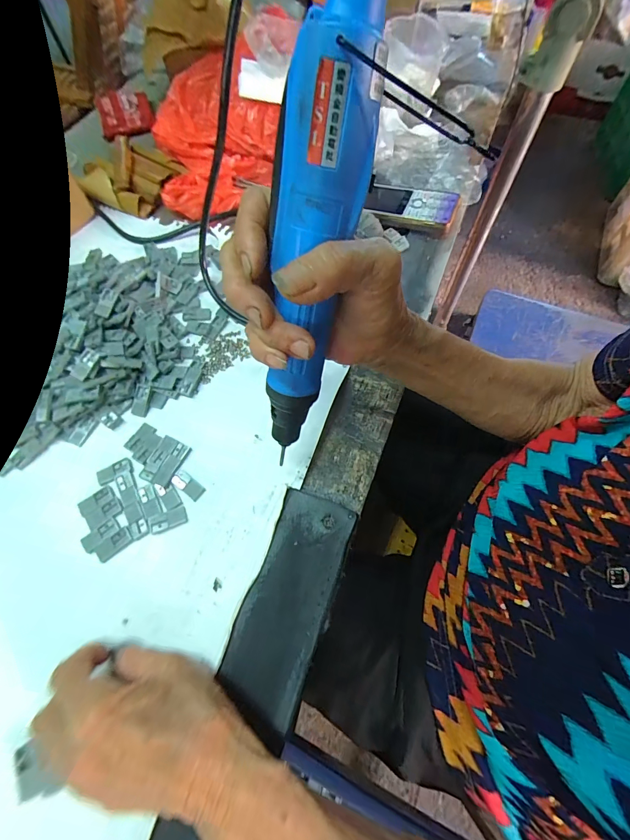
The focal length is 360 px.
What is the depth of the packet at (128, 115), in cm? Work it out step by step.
Edges: (99, 118), (152, 106)
Real span ≈ 8.6 cm
Apparent span = √((152 - 99)² + (118 - 106)²) = 54 px
Distance = focal length × real span / apparent span = 360 × 8.6 / 54 = 57.3 cm
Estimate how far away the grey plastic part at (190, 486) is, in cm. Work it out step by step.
Edges: (174, 475), (201, 497)
Real span ≈ 2.8 cm
Apparent span = √((201 - 174)² + (497 - 475)²) = 35 px
Distance = focal length × real span / apparent span = 360 × 2.8 / 35 = 28.8 cm
